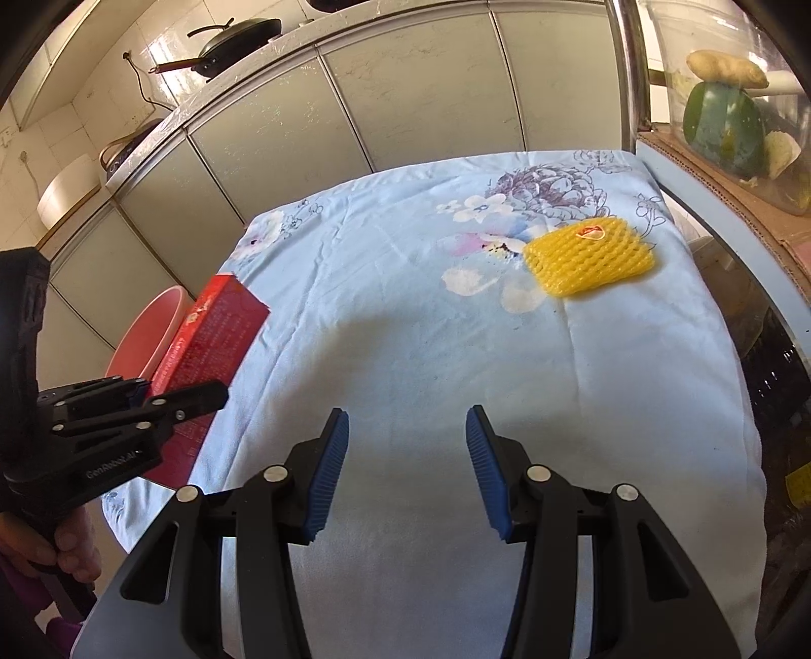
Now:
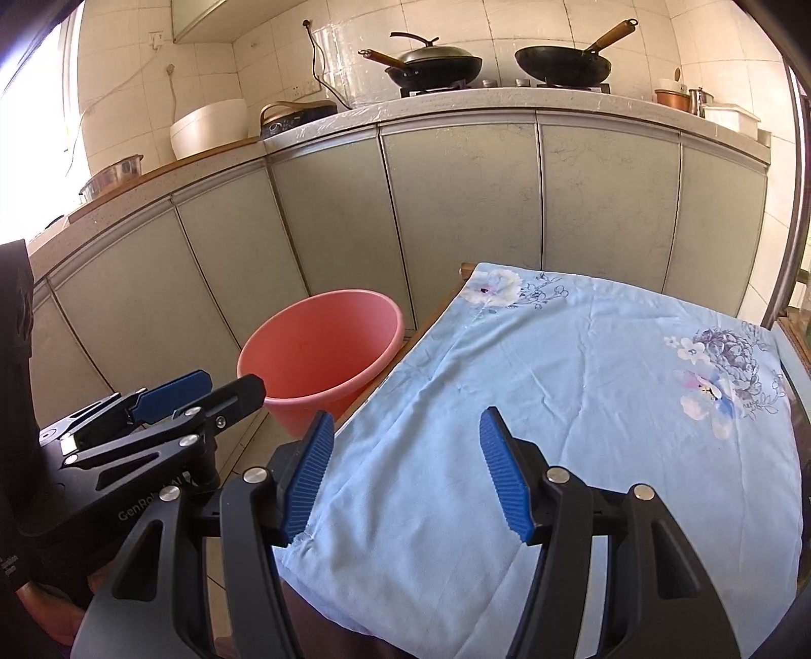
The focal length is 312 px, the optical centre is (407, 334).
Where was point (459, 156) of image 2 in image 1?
[260, 119]
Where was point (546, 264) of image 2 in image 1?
hidden
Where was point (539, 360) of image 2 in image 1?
[272, 292]
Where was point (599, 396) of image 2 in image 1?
[320, 307]
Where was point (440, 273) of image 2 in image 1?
hidden
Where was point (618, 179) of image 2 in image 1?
[427, 71]
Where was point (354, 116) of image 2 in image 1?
[162, 129]
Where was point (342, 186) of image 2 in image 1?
[178, 194]
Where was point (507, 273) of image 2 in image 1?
[274, 215]
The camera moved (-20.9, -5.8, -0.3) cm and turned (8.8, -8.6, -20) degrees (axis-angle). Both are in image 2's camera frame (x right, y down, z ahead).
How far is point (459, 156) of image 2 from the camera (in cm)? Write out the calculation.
Match in image 1: (260, 119)
Lens distortion: too large to triangulate
Depth by eye: about 66.7 cm
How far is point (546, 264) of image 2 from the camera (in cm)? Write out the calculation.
Match in image 1: hidden, so can't triangulate
Depth by eye: about 77.6 cm
